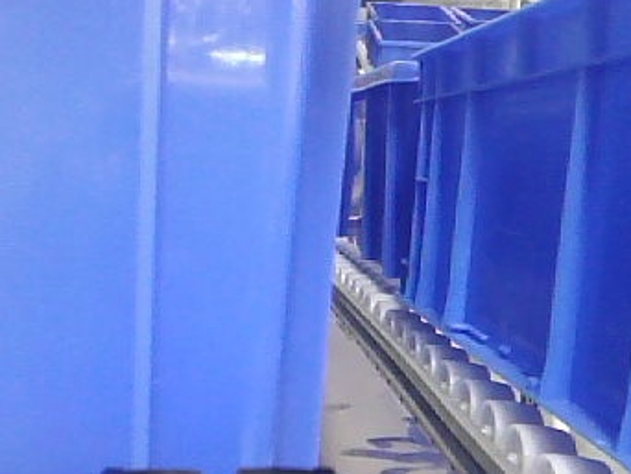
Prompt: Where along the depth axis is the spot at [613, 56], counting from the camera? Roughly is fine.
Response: It's about 33 centimetres away.

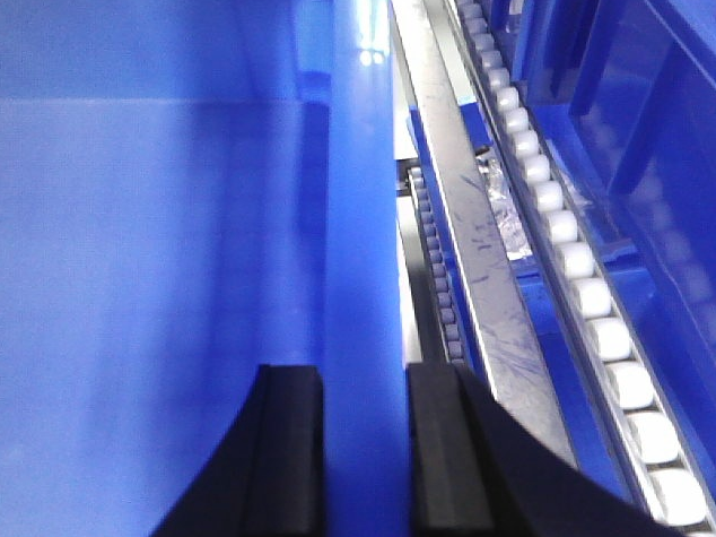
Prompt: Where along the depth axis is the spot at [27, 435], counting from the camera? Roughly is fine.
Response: It's about 26 centimetres away.

